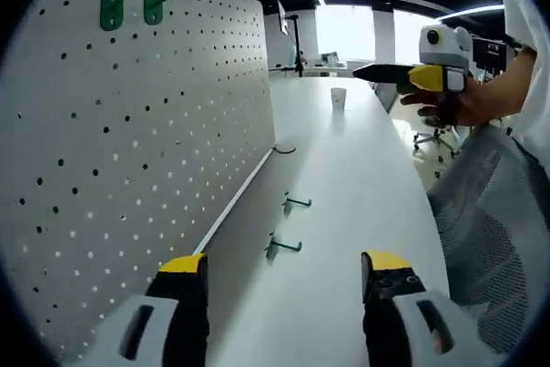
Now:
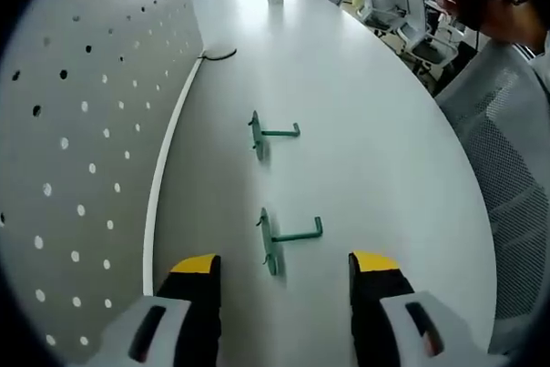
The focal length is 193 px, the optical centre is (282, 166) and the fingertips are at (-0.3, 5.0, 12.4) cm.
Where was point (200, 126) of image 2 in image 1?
[253, 198]
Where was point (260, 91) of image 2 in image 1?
[300, 179]
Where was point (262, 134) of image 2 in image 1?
[289, 200]
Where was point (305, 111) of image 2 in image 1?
[323, 193]
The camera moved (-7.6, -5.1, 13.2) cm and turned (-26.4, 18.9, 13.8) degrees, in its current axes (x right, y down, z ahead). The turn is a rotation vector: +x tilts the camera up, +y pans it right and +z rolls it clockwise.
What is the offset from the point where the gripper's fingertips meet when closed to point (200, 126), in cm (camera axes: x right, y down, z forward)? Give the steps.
Same point in image 1: (253, 198)
Lens distortion: too large to triangulate
Depth by eye ≈ 18.1 cm
Right of the camera ≈ -8.3 cm
Down from the camera ≈ -4.1 cm
Offset = (right, down, depth) - fingertips = (-8.3, -4.1, 18.1) - (-0.3, 5.0, 12.4) = (-8.0, -9.1, 5.7) cm
Between the fingers? no
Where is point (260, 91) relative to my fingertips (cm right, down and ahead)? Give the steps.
Same point in image 1: (300, 179)
Lens distortion: small
Corrected for the turn = (300, 179) rotated by (26.4, -18.9, -13.8) degrees = (225, 88)
Shift in x = 225 - 260 = -35 px
Pixels from centre = 225 - 282 = -57 px
Depth = (focal length · move right - pixels from centre · move ahead) / shift = (193 · (-7.6) - (-57) · 13.2) / (-35) = (-1466.8 - (-752.4)) / (-35) = -714.4 / (-35) = 20.4 cm
Right of the camera ≈ -2.4 cm
Down from the camera ≈ -8.4 cm
Offset = (right, down, depth) - fingertips = (-2.4, -8.4, 20.4) - (-0.3, 5.0, 12.4) = (-2.1, -13.4, 8.0) cm
Between the fingers? no
